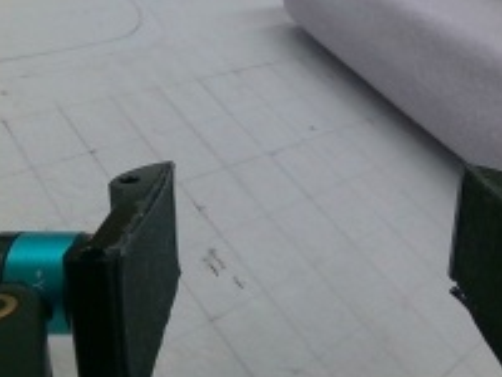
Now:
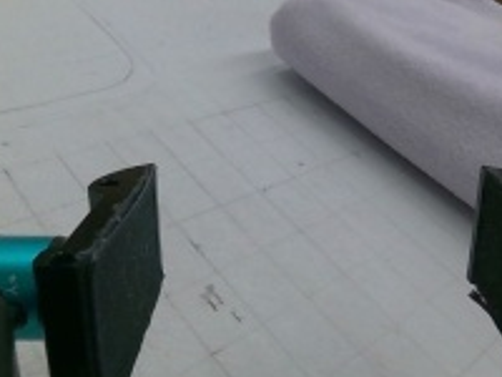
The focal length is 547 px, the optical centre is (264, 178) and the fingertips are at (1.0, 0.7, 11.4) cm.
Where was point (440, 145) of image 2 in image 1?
[454, 110]
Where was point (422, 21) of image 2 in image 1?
out of view
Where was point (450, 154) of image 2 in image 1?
[463, 120]
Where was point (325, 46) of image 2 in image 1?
[338, 4]
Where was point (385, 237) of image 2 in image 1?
[396, 207]
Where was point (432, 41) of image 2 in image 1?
[450, 5]
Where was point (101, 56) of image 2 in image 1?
[109, 7]
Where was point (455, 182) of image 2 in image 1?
[468, 149]
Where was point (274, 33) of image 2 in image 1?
out of view
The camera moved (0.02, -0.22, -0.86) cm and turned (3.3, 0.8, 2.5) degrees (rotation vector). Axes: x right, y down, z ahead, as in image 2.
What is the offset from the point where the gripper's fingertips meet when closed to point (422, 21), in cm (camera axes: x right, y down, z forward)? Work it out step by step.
Match in image 1: out of view, so can't triangulate
Depth by eye ≈ 28.9 cm
Right of the camera = (x - centre x) * depth / focal length = (422 - 264) * 28.9 / 547 = 8.3 cm
Down from the camera = (y - centre y) * depth / focal length = (21 - 178) * 28.9 / 547 = -8.3 cm
From the fingertips = (right, down, depth) - fingertips = (8.3, -8.3, 28.9) - (1.0, 0.7, 11.4) = (7.3, -9.0, 17.5) cm
Would the fingertips close on that exact spot? no
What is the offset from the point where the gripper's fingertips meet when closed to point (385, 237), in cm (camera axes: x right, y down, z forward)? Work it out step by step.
Match in image 1: (396, 207)
Lens distortion: small
Corrected for the turn = (396, 207) rotated by (-3.3, -0.8, -2.5) degrees = (390, 233)
Shift in x = 390 - 385 = 5 px, too small to triangulate
Depth by eye ≈ 21.2 cm
Right of the camera = (x - centre x) * depth / focal length = (385 - 264) * 21.2 / 547 = 4.7 cm
Down from the camera = (y - centre y) * depth / focal length = (237 - 178) * 21.2 / 547 = 2.3 cm
From the fingertips = (right, down, depth) - fingertips = (4.7, 2.3, 21.2) - (1.0, 0.7, 11.4) = (3.7, 1.6, 9.8) cm
Would the fingertips close on that exact spot? no
